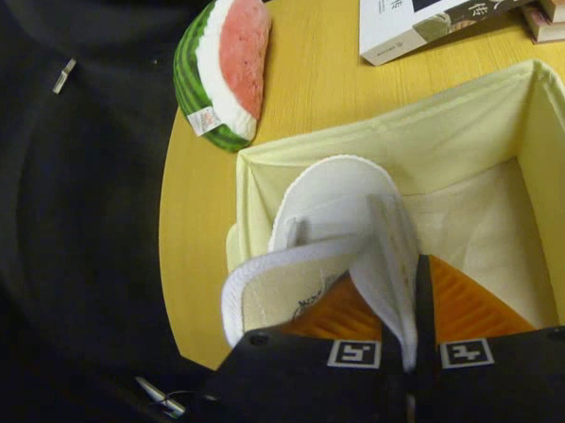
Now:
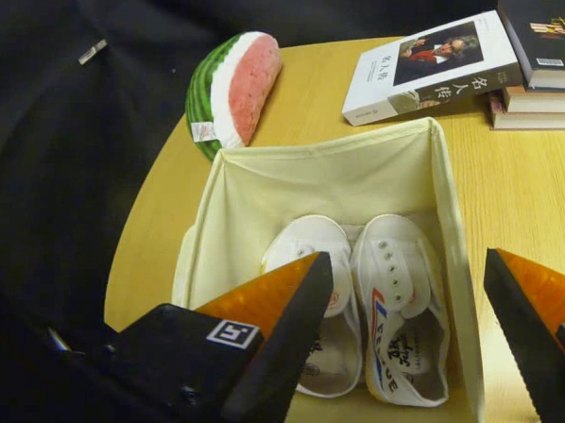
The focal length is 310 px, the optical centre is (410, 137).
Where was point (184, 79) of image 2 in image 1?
[167, 67]
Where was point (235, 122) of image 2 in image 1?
[238, 97]
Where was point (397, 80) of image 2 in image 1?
[417, 5]
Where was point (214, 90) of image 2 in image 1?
[203, 68]
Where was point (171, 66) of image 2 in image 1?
[151, 59]
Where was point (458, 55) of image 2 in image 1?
out of view
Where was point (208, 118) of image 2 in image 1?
[205, 103]
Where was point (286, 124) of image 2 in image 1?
[298, 82]
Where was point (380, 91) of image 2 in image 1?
[400, 20]
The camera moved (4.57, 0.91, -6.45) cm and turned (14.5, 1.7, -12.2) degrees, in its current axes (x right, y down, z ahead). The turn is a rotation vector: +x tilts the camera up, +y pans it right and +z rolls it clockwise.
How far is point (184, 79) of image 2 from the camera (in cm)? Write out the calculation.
Match in image 1: (167, 67)
Lens distortion: too large to triangulate
Estimated depth: about 70.7 cm
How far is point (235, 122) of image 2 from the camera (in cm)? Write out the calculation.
Match in image 1: (238, 97)
Lens distortion: too large to triangulate
Estimated depth: about 41.5 cm
